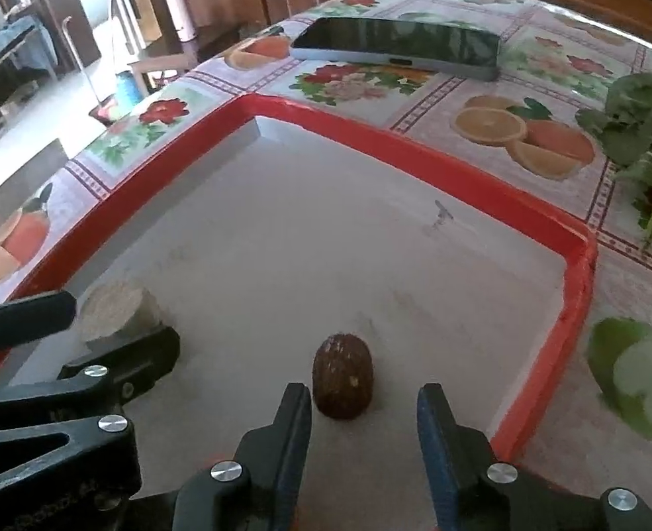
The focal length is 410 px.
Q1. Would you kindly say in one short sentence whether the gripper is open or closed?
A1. The gripper is open.

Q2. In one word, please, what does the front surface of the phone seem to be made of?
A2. Glass

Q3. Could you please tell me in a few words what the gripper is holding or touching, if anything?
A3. Nothing at the moment

Q4. How far off is the brown date at (341, 384) from whoever took this picture? No need to be exact.
A4. Approximately 0.12 m.

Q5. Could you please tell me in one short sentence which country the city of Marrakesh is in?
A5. Marrakesh is in Morocco.

